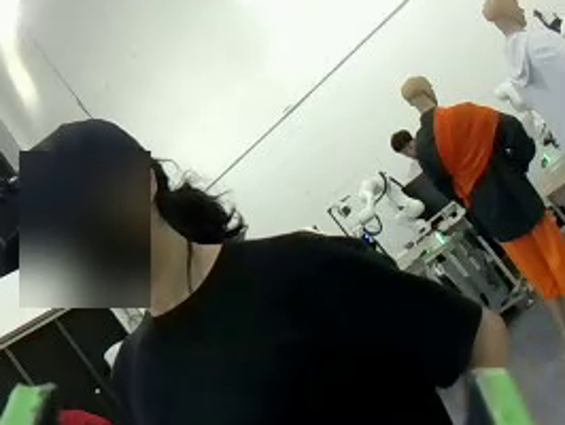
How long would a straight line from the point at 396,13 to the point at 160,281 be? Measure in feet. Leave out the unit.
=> 16.4
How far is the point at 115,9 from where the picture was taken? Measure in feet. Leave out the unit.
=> 20.1
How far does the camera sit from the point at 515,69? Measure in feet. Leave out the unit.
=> 10.0
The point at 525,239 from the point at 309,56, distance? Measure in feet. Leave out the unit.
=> 10.0
